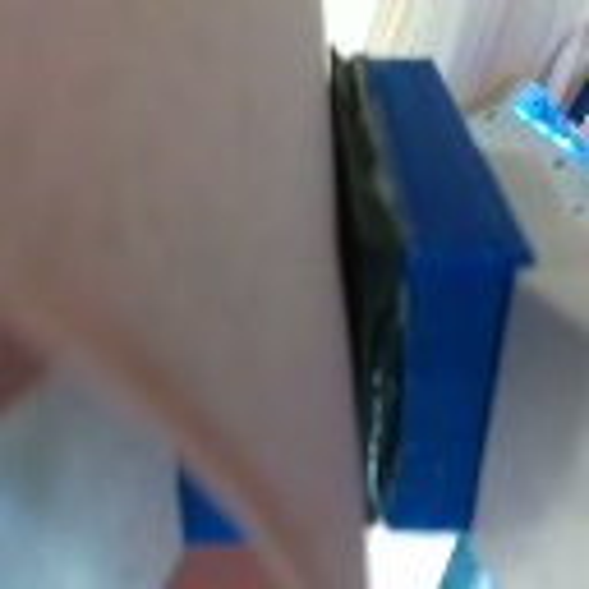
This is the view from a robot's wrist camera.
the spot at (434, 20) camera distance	18.6 inches
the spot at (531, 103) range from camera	19.5 inches
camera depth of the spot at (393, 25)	18.3 inches
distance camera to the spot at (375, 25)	18.1 inches
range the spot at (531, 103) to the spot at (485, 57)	2.0 inches
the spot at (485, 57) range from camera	19.4 inches
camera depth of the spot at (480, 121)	19.3 inches
